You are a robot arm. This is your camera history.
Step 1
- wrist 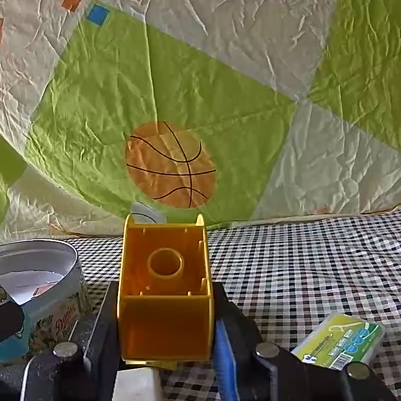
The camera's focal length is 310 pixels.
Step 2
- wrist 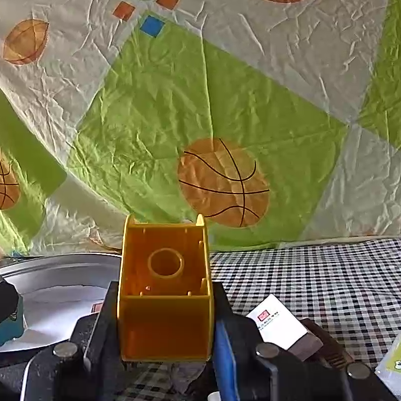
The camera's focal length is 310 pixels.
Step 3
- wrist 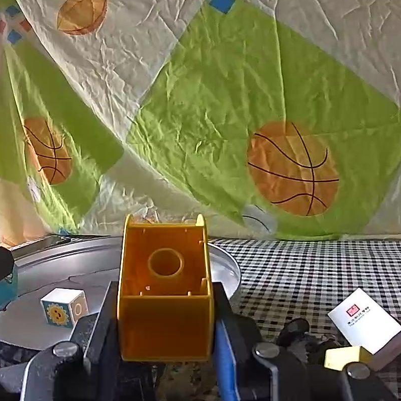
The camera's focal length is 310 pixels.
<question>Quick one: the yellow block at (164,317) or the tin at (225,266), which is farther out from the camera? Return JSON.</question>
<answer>{"value": "tin"}</answer>
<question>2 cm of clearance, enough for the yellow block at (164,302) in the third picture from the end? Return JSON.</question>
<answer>{"value": false}</answer>
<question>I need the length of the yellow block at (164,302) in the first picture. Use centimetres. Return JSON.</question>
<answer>{"value_cm": 5.3}</answer>
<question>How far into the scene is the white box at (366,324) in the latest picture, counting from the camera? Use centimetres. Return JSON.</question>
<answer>{"value_cm": 19.7}</answer>
